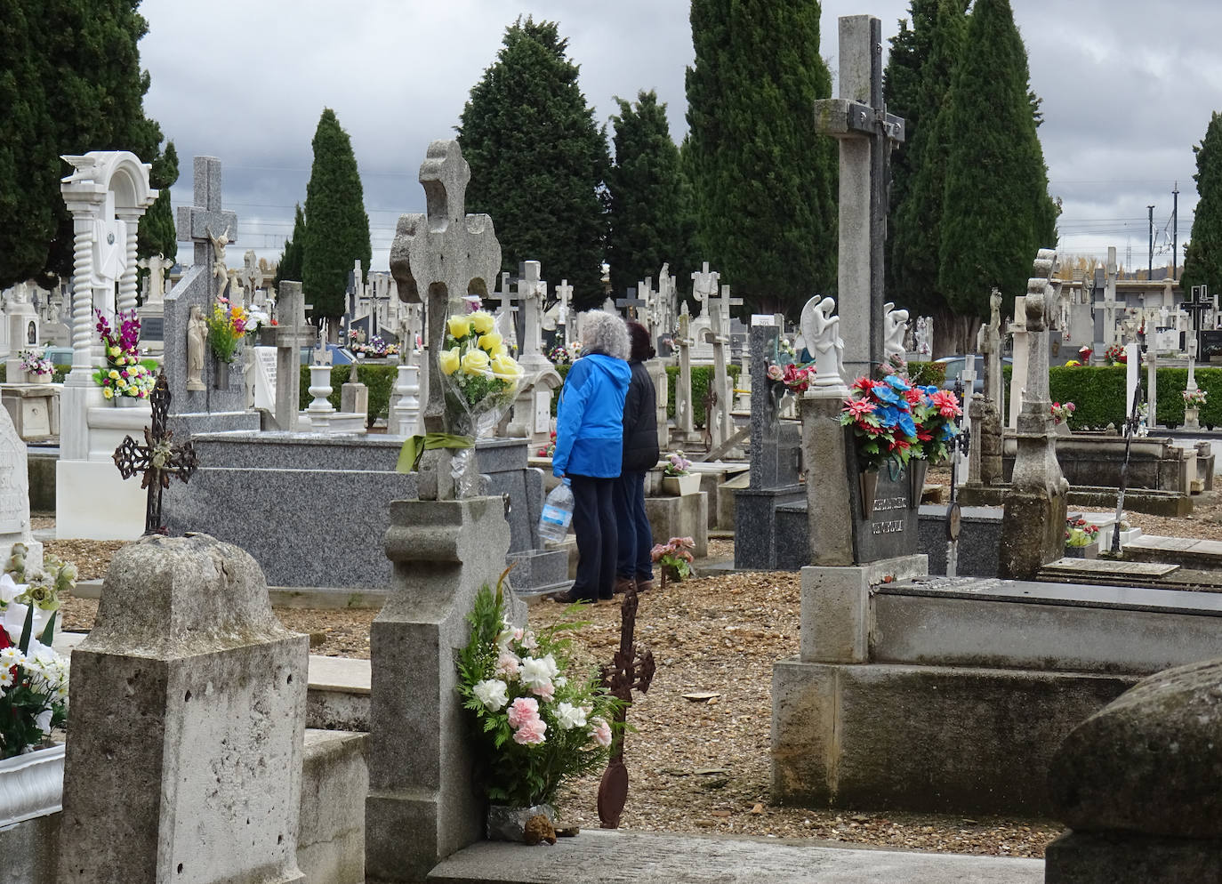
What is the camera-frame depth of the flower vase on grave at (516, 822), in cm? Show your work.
Edge pixels: (487, 824), (552, 823)
Actual size parallel to the image plane ≈ 18.3 cm
Size in the image = √((552 − 487)² + (824 − 823)²) = 65 px
Focal length ≈ 1550 px
Depth = focal length × actual size / size in the image = 1550 × 18.3 / 65 = 436.4 cm
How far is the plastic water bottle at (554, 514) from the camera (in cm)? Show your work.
Edge pixels: (566, 479), (547, 541)
Actual size parallel to the image plane ≈ 40.4 cm
Size in the image = √((566 − 547)² + (541 − 479)²) = 65 px
Depth = focal length × actual size / size in the image = 1550 × 40.4 / 65 = 963.4 cm
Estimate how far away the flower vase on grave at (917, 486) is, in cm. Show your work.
Edge pixels: (920, 459), (911, 507)
Actual size parallel to the image plane ≈ 21.3 cm
Size in the image = √((920 − 911)² + (507 − 459)²) = 49 px
Depth = focal length × actual size / size in the image = 1550 × 21.3 / 49 = 673.8 cm
